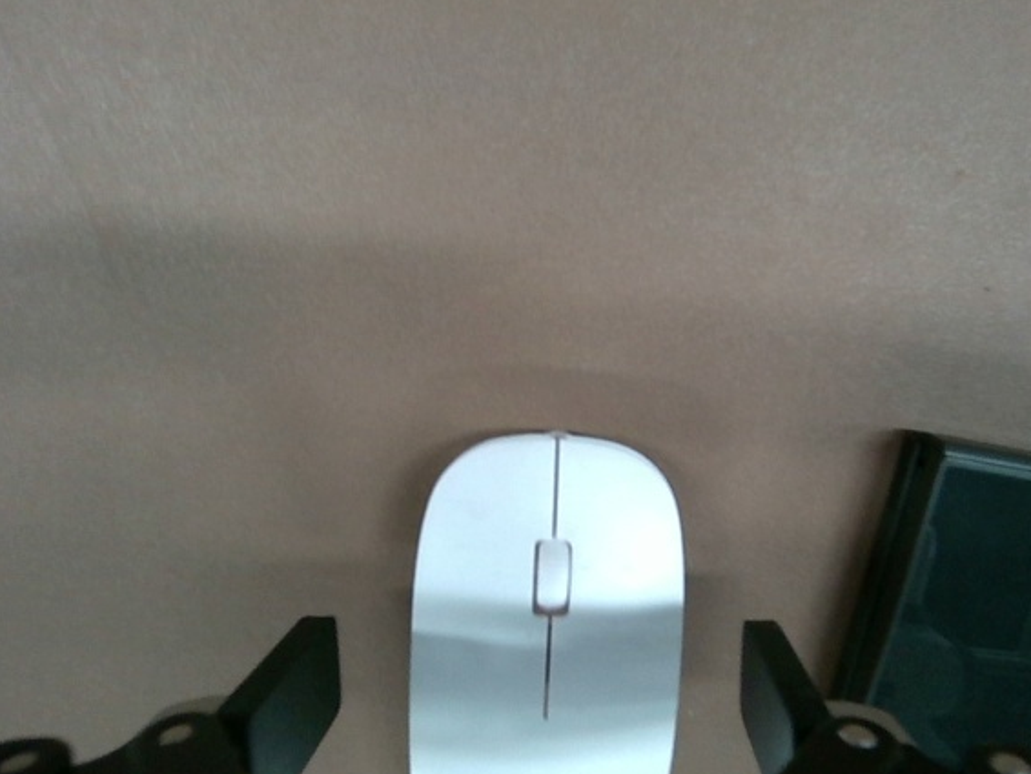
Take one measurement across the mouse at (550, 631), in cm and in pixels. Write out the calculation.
True span ~ 5.4 cm
Edge pixels: (412, 631), (682, 631)
Apparent span = 682 - 412 = 270 px
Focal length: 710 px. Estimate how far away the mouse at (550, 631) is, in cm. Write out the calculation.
Depth = focal length * true span / apparent span = 710 * 5.4 / 270 = 14.2 cm
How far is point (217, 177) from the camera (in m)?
0.142
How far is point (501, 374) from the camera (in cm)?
15.3
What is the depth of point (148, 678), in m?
0.163
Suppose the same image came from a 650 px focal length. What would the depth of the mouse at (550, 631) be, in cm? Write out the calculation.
Depth = focal length * true span / apparent span = 650 * 5.4 / 270 = 13.0 cm
